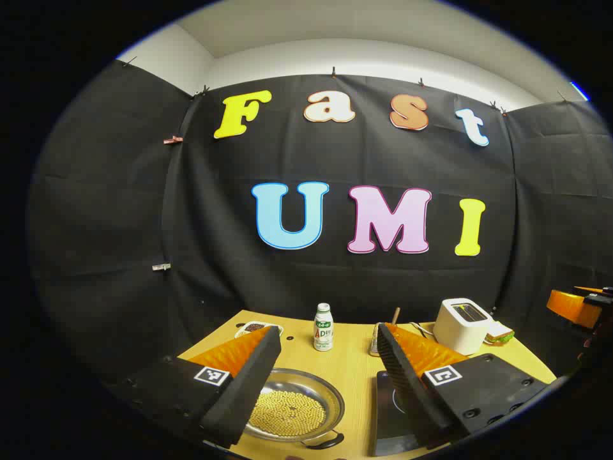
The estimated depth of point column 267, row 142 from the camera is 86cm.
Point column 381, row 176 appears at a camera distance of 80cm.
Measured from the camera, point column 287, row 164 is 85cm away.
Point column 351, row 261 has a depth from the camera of 84cm.
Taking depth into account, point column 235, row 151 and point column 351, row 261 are 79cm apart.
